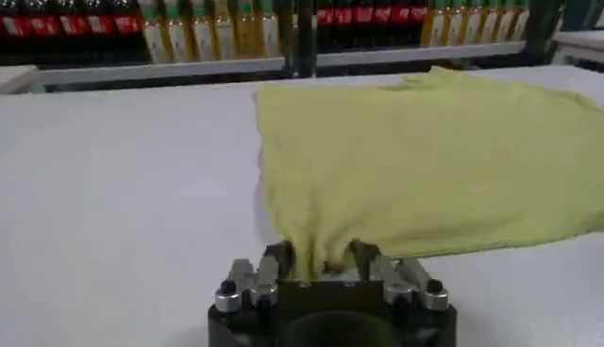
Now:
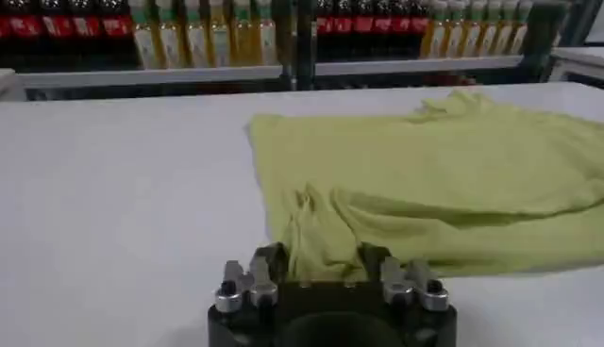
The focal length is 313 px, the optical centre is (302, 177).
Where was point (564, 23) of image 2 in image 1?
[567, 7]
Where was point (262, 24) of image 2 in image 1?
[265, 18]
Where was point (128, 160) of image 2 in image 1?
[141, 140]
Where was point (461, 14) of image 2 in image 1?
[462, 2]
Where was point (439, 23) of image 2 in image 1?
[438, 11]
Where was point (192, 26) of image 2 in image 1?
[197, 21]
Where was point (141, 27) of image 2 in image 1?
[150, 24]
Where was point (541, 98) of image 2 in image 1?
[529, 81]
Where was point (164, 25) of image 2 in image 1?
[172, 22]
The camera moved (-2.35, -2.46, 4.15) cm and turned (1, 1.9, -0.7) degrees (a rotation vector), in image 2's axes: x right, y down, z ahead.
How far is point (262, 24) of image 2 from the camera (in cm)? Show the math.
In image 1: (265, 18)
Lens distortion: small
Corrected for the turn = (265, 18) rotated by (-1, -1.9, 0.7) degrees = (257, 24)
Parallax in x = 257 − 262 = -5 px, too small to triangulate
Estimated depth ≈ 97.6 cm
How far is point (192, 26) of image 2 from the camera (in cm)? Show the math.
In image 1: (197, 21)
Lens distortion: small
Corrected for the turn = (197, 21) rotated by (-1, -1.9, 0.7) degrees = (188, 25)
Parallax in x = 188 − 192 = -4 px, too small to triangulate
Estimated depth ≈ 92.8 cm
